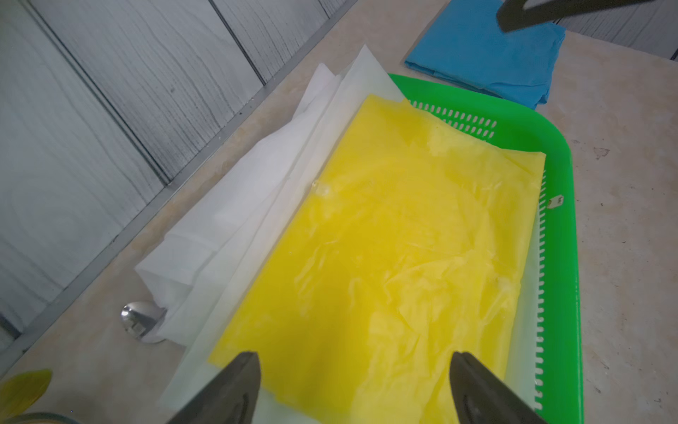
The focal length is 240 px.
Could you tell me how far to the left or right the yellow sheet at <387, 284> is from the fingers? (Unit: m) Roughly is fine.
right: 0.03 metres
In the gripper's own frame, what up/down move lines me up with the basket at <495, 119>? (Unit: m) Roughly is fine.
up: 0.07 metres
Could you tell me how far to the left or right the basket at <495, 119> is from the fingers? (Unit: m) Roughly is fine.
right: 0.18 metres
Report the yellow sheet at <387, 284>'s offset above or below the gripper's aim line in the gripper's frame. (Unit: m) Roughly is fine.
down: 0.03 metres
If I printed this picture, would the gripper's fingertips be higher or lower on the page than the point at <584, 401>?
higher
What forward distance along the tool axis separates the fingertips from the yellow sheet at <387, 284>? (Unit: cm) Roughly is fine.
approximately 7 centimetres
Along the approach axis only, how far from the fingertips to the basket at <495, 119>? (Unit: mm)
approximately 240 millimetres
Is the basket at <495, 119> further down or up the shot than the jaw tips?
up
